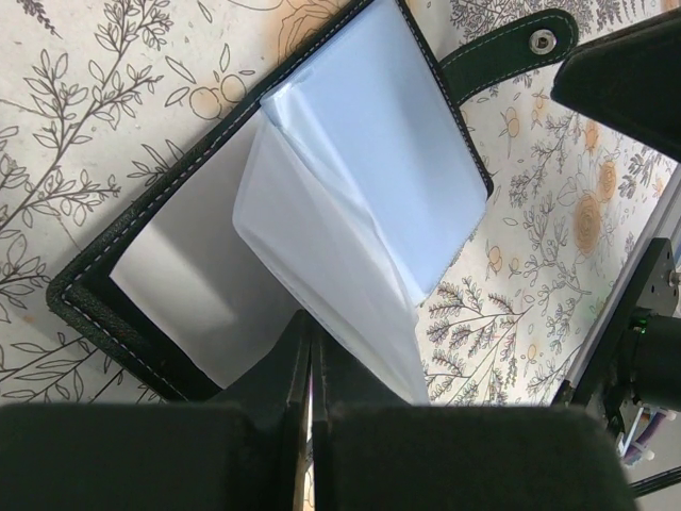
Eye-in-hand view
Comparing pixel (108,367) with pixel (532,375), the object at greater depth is pixel (532,375).
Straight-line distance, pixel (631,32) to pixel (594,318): 9.4 inches.
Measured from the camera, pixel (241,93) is 5.4 inches away.
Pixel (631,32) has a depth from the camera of 4.7 inches.
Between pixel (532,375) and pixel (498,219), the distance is 3.8 inches.
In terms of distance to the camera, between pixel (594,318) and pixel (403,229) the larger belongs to pixel (594,318).
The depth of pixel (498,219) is 9.1 inches.
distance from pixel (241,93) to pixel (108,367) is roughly 3.4 inches
